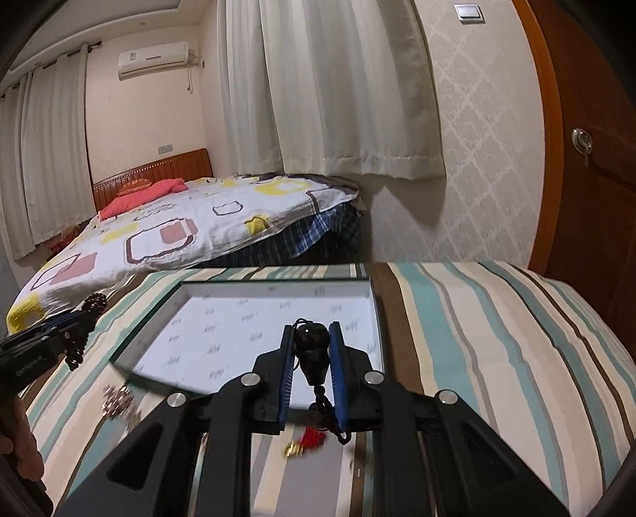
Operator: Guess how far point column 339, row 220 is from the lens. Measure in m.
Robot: The depth is 0.927 metres.
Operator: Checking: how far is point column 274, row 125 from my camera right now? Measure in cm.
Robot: Roughly 117.5 centimetres from the viewpoint.
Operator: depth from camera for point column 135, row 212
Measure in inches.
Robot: The depth is 51.5 inches.
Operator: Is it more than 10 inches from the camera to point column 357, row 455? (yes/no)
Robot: No.
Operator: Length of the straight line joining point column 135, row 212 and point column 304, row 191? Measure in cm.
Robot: roughly 123.1 centimetres
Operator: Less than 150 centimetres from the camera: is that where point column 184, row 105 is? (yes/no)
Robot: No.
